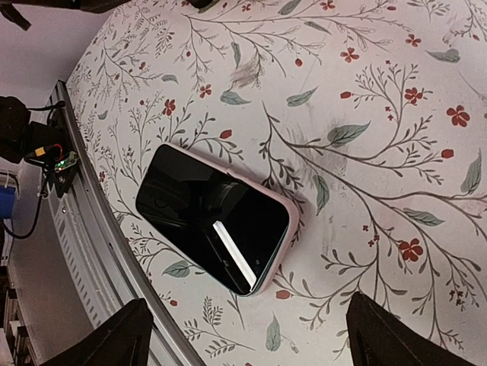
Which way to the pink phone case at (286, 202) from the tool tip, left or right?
Should be right.
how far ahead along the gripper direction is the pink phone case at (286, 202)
0.080 meters more.
